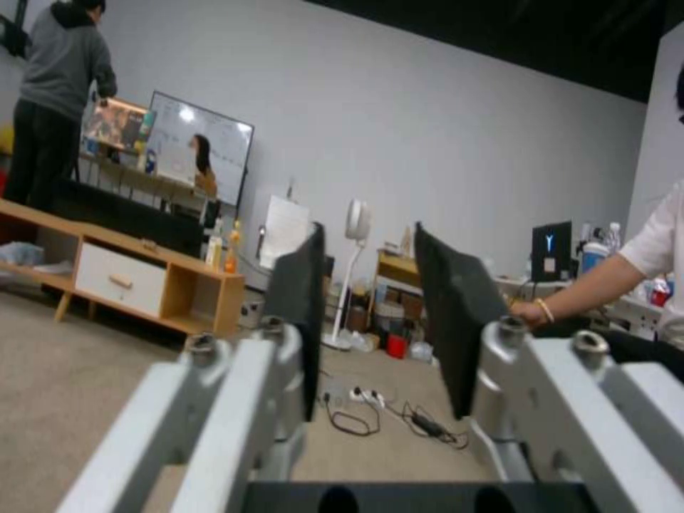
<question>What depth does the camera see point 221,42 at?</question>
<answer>The depth is 4.986 m.</answer>
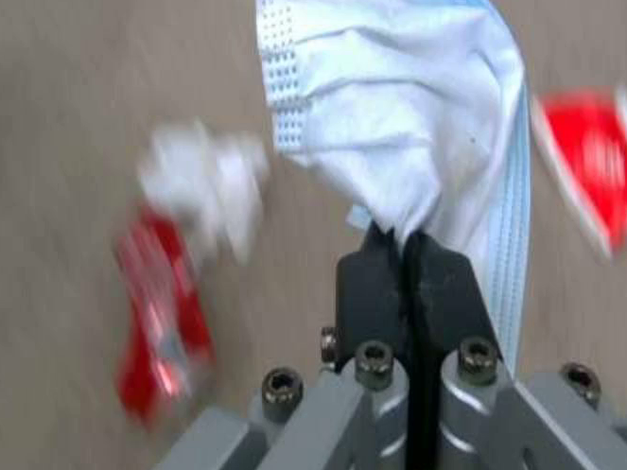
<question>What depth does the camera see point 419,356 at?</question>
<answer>The depth is 0.100 m.</answer>
